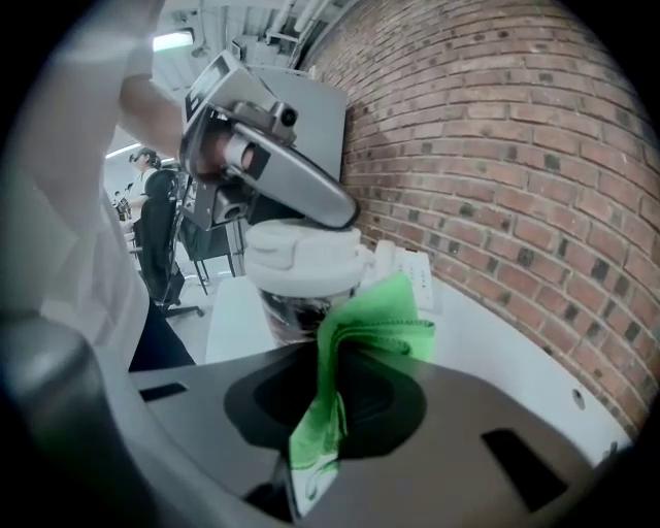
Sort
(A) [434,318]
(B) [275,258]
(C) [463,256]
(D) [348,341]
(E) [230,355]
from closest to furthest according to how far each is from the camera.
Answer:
(B) [275,258], (D) [348,341], (E) [230,355], (A) [434,318], (C) [463,256]

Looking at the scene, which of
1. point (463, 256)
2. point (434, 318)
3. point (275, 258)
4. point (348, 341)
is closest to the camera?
point (275, 258)

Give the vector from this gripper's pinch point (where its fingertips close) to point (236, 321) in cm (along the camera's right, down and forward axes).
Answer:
(-16.7, 5.1, 14.4)

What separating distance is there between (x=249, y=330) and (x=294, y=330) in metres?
0.196

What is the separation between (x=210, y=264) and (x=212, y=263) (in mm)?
30

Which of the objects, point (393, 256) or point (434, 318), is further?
point (393, 256)

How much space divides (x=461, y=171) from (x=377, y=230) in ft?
1.315

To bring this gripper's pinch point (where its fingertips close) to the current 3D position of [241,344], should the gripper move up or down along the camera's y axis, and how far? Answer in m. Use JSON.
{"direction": "down", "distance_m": 0.074}

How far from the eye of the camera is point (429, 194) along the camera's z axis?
433 mm

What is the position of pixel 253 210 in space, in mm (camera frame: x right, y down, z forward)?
(-84, -57, 150)

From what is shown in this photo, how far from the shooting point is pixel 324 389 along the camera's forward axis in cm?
10.0

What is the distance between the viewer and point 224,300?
0.292m

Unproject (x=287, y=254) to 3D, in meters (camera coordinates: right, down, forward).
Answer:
(-0.022, -0.005, 0.075)

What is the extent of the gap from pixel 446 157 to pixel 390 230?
33.7 centimetres

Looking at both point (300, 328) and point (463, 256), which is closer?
point (300, 328)

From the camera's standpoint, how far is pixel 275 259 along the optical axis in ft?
0.250

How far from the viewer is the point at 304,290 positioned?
78 mm

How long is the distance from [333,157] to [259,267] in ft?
2.672

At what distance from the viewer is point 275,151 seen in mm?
77

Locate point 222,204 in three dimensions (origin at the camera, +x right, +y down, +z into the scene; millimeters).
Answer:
(-94, -52, 112)

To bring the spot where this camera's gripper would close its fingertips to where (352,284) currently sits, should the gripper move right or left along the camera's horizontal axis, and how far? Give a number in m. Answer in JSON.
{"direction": "right", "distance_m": 0.019}

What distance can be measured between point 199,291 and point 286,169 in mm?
1920

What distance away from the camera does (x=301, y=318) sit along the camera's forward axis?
0.308 feet

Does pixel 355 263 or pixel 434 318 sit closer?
pixel 355 263

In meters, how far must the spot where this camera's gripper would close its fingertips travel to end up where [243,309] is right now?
0.243

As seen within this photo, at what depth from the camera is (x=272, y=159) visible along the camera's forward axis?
0.079 m

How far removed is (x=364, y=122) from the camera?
1.933 feet
